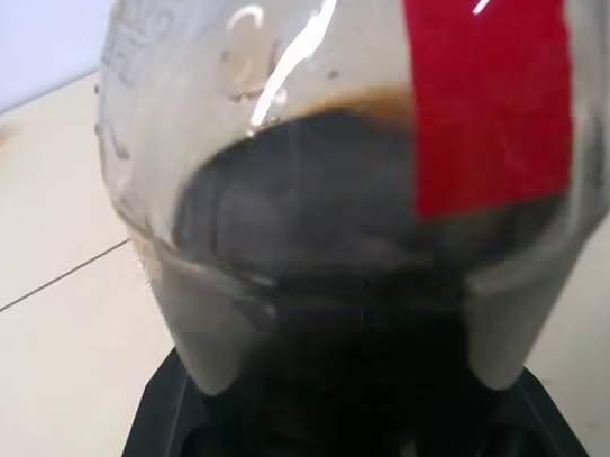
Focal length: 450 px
### If you measured from the camera, would pixel (x=103, y=252) or pixel (x=534, y=418) be closer? Tell me briefly.
Pixel (x=534, y=418).

### Give the depth of pixel (x=546, y=440) relative to the camera. Tell me briefly.
Roughly 6.5 centimetres from the viewpoint.

### Depth of pixel (x=175, y=414) from the viewer? Tell me briefly.
Estimated at 6.3 centimetres.

